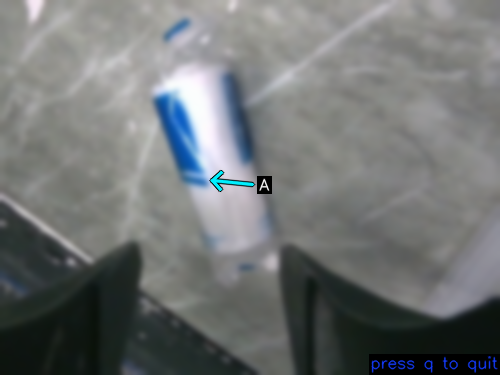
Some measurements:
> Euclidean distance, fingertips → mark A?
About 2.7 centimeters.
